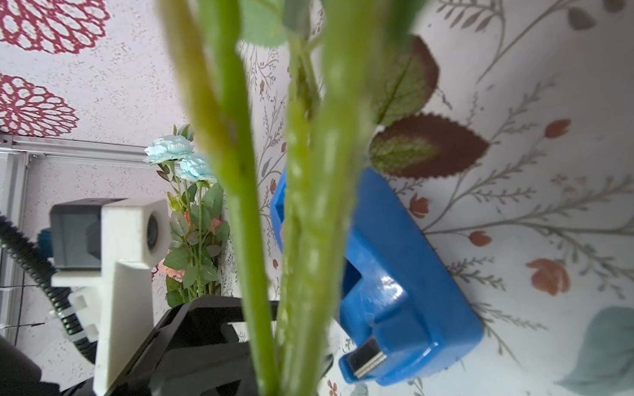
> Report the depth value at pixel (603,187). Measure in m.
0.102 meters.
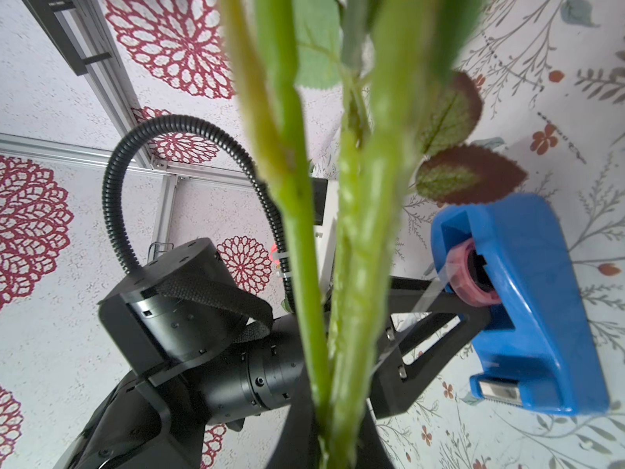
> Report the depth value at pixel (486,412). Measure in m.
0.184 meters.
